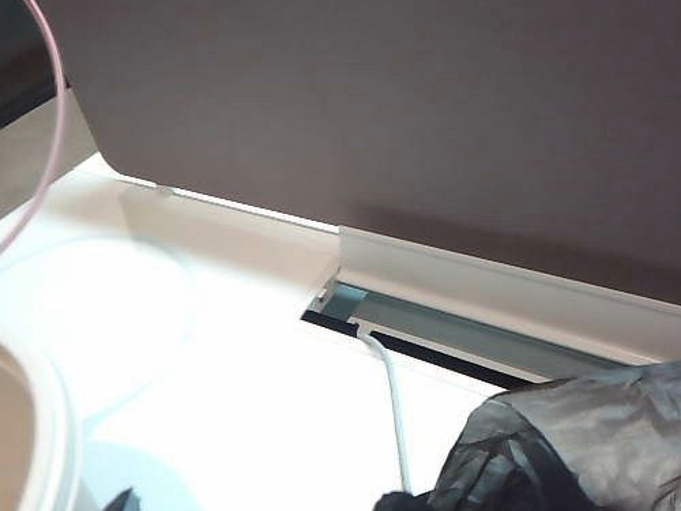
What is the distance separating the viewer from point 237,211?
826 mm

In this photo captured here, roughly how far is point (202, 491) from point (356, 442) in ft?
0.444

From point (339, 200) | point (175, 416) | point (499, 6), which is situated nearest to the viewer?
point (499, 6)

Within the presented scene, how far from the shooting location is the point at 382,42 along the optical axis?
1.804ft

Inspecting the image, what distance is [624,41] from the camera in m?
0.456

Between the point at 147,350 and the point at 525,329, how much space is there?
0.386 meters

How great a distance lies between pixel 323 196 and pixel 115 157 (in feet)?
1.158

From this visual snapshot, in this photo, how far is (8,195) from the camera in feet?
7.972

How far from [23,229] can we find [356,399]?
1.874 ft

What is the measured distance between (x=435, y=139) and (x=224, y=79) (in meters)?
0.245

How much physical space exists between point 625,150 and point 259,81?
35.7cm

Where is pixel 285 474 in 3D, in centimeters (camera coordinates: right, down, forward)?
(-4.6, 18.3, 51.7)

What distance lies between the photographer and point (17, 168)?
8.548 feet

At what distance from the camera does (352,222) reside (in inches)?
28.54

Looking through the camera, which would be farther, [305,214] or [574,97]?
[305,214]

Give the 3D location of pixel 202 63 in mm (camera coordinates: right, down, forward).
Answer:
(-151, -210, 672)

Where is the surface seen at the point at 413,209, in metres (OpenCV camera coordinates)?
(0.078, -0.049, 0.663)

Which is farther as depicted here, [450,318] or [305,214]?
[305,214]

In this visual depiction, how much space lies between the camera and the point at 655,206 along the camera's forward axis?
1.734ft

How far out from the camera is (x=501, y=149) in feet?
1.846

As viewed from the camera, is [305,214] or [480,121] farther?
[305,214]

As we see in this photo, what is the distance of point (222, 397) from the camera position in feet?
1.932

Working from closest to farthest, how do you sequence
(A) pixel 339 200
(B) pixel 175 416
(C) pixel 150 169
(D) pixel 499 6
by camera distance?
(D) pixel 499 6, (B) pixel 175 416, (A) pixel 339 200, (C) pixel 150 169
